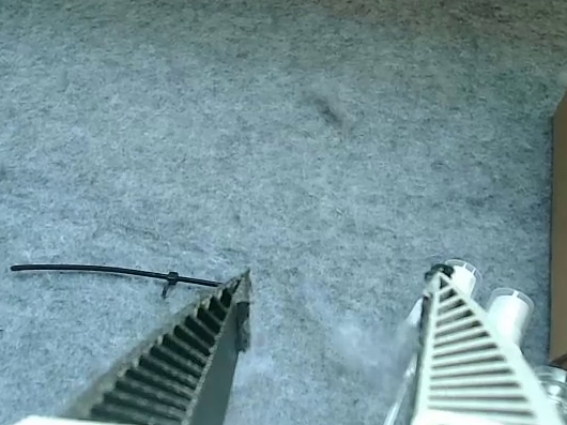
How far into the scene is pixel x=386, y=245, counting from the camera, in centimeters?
23.4
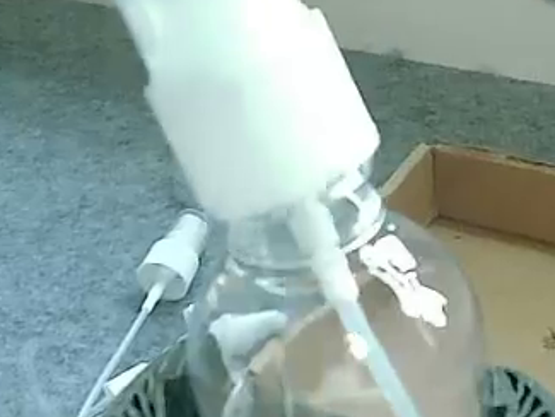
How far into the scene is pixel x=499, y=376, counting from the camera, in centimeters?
10.9
